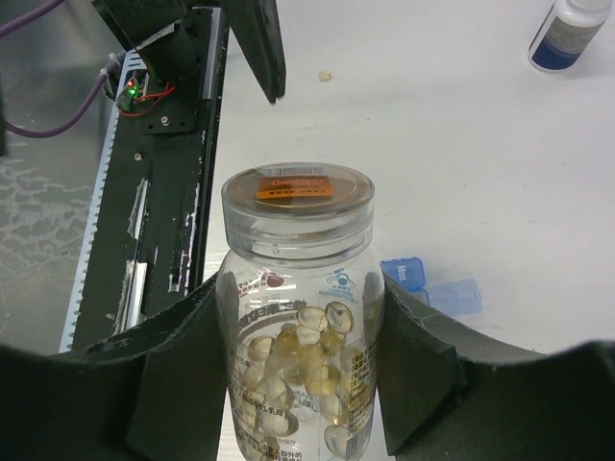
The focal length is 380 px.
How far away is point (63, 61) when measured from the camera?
0.51 m

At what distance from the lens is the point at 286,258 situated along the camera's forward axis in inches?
3.35

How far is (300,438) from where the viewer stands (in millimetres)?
99

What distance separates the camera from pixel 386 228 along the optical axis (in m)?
0.37

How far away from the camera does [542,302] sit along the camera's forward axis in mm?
330

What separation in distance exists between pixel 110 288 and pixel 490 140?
0.42 metres

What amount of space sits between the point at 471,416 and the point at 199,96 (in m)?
0.46

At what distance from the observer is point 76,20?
1.762ft

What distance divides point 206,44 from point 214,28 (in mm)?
32

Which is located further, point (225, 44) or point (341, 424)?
point (225, 44)

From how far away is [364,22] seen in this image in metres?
0.47

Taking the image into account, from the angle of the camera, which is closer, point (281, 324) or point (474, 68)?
point (281, 324)

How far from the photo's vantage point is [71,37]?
0.53m

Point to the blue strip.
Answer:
(452, 296)

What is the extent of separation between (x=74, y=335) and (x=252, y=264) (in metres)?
0.37

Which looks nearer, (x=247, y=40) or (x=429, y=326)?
(x=429, y=326)

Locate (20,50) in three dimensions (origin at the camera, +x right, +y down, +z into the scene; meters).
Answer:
(-0.407, -0.258, 0.529)

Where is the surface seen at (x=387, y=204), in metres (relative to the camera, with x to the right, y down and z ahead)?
(0.081, -0.028, 0.380)
